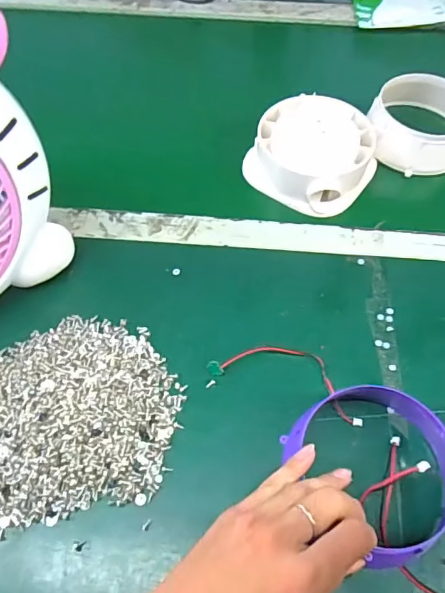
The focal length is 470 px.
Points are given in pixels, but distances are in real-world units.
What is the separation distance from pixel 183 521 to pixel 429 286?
1.042ft

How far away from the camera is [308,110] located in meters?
0.548

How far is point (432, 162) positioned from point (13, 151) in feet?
1.447

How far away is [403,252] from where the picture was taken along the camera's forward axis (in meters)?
0.491

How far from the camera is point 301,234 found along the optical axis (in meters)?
0.505

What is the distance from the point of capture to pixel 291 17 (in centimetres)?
72.1

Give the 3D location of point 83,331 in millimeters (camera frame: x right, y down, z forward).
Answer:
(-128, 33, 438)

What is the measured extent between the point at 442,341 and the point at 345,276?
10.9cm

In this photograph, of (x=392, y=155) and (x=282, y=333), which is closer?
(x=282, y=333)

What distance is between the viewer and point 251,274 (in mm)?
477

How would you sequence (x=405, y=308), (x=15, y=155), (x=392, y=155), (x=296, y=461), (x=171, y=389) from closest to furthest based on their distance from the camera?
(x=296, y=461) → (x=15, y=155) → (x=171, y=389) → (x=405, y=308) → (x=392, y=155)

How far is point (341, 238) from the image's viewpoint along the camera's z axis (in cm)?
50.2

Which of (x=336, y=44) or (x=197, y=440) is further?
(x=336, y=44)

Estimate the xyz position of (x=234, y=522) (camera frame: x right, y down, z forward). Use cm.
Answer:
(0.7, 13.2, 27.6)

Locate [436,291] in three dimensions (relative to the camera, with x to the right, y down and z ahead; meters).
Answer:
(0.212, -0.005, 0.471)

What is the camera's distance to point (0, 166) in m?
0.361

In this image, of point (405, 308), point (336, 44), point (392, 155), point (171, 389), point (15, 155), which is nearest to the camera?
point (15, 155)

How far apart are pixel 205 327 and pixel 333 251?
0.158 metres

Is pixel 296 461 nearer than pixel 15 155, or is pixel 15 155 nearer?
pixel 296 461

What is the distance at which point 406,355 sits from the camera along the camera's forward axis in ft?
1.425

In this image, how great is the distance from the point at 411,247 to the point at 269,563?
357 mm

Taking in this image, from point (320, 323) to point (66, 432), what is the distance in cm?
24.3

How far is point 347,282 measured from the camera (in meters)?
0.471
